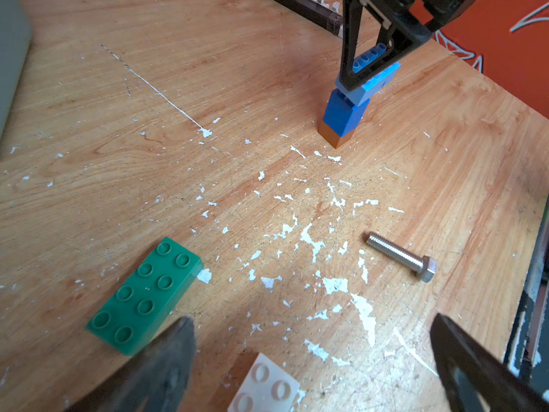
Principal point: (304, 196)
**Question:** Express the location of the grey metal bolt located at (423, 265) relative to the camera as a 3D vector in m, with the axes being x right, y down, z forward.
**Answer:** (0.104, 0.063, 0.219)

